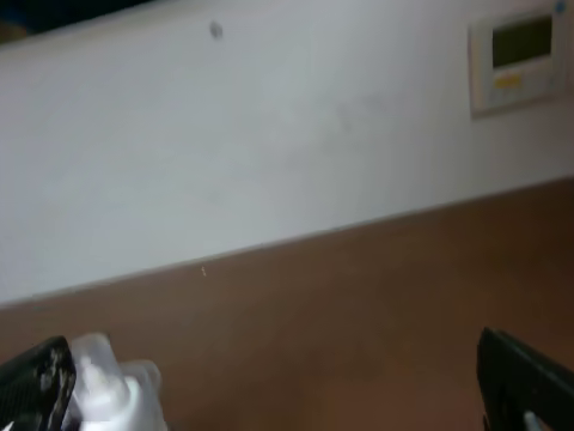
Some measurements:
What distance separates point <291, 323> from the camera, in cm? Return JSON.
=> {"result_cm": 44.6}
Length of the straight line joining point <37, 163> and point <493, 269>, in cm? Return JSON.
=> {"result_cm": 64.7}
Point to a pale wall, then give the depth in cm. Return JSON.
=> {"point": [240, 144], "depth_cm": 58.2}
